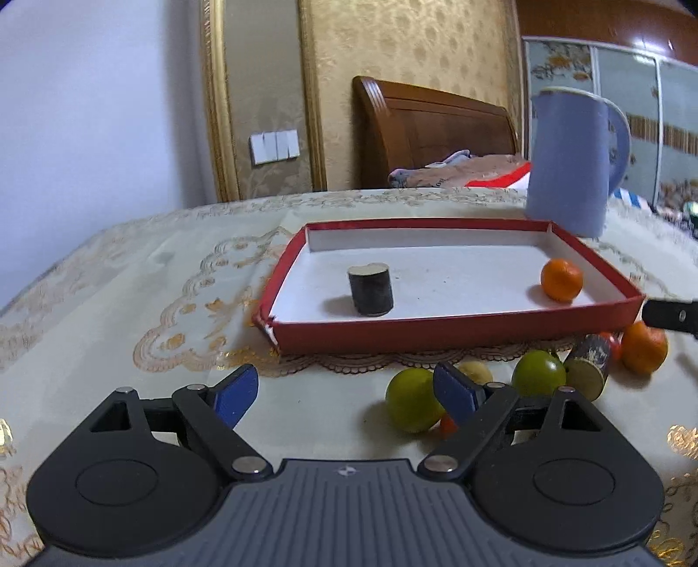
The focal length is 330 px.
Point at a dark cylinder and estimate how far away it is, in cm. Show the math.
Pixel: (371, 291)
Edge pixels: (351, 293), (391, 287)
Apparent size = √((391 − 351)² + (293 − 287)²) = 40 px
Physical size ≈ 3.2 cm
Distance from the camera = focal length × physical size ÷ apparent size = 330 × 3.2 ÷ 40 = 26.4 cm
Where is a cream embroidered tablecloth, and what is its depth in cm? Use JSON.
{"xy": [131, 284], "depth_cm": 34.4}
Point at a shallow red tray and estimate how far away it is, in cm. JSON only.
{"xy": [436, 334], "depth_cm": 20.6}
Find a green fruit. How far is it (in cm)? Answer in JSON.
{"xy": [412, 406], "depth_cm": 15.5}
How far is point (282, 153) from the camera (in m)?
0.963
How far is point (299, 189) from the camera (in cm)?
106.1
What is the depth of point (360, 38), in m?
1.063
